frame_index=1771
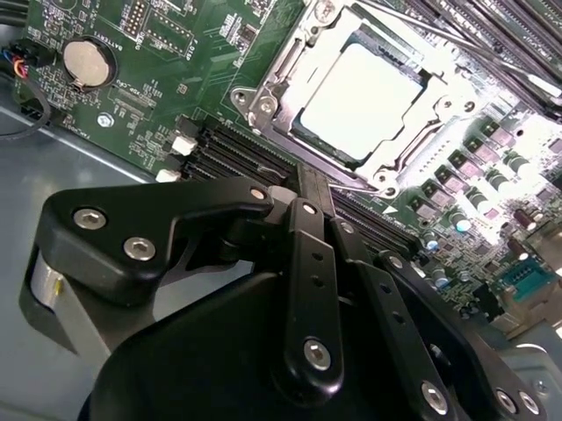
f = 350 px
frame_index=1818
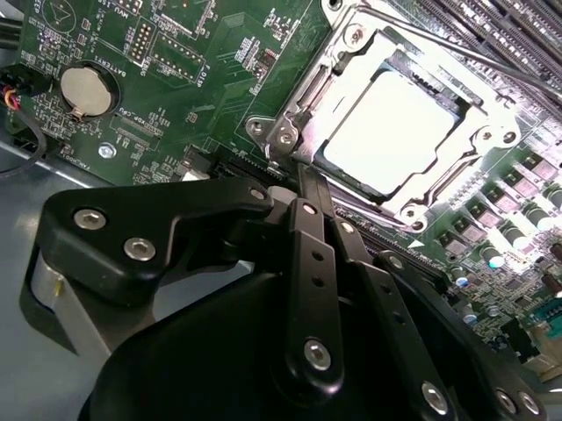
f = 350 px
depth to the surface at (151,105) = 0.148 meters
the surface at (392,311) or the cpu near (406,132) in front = The surface at (392,311)
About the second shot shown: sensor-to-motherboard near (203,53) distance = 0.136 meters
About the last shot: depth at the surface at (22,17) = 0.143 meters
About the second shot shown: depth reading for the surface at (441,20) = 0.125 meters
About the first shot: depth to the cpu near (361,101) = 0.159 meters
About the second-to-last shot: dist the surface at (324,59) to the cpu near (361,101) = 0.025 meters
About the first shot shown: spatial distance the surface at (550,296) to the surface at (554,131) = 0.099 meters
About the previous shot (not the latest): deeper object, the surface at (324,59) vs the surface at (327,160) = The surface at (327,160)
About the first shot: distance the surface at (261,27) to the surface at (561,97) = 0.140 meters
